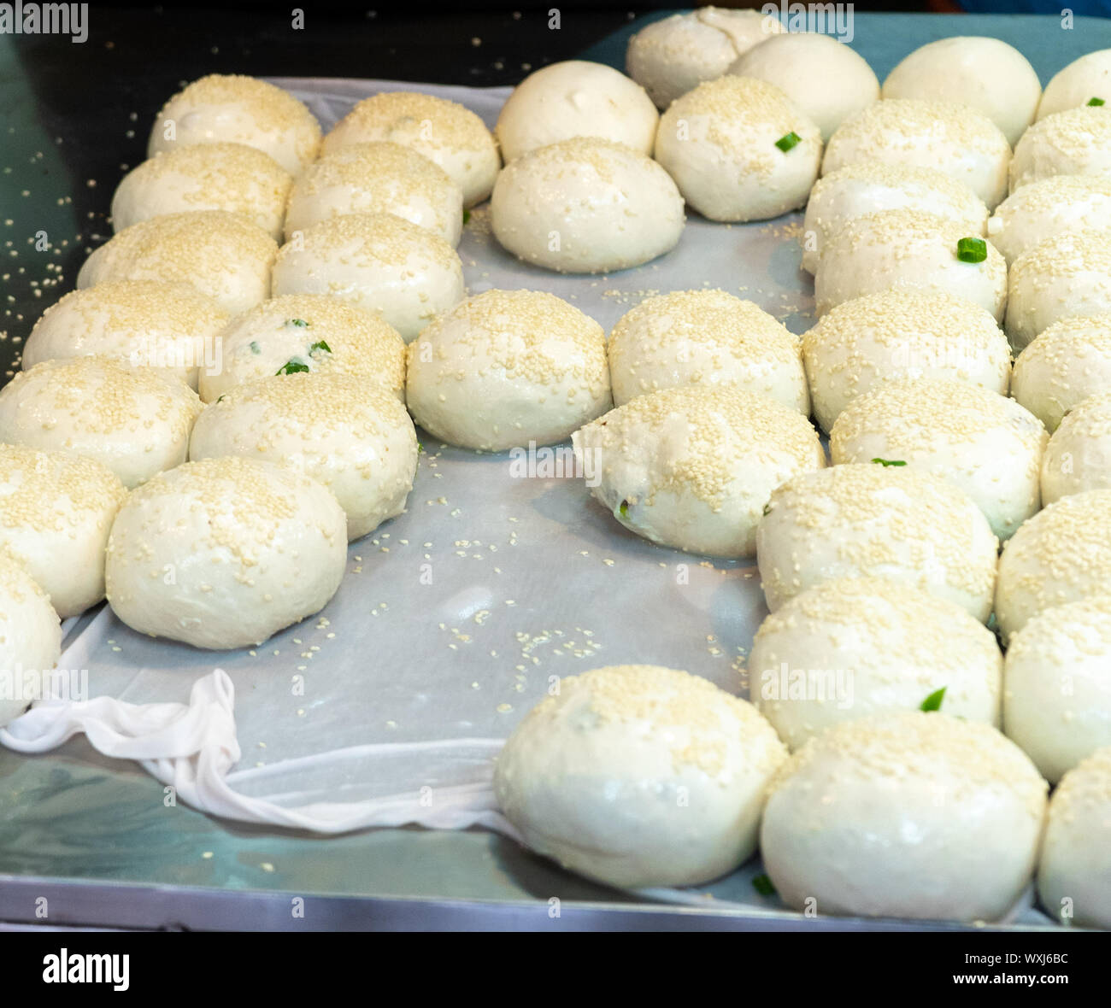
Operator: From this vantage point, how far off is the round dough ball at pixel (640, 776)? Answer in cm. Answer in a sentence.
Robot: Seen from the camera, the round dough ball at pixel (640, 776) lies at a depth of 56.0 cm.
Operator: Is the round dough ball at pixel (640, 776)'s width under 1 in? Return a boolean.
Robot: False
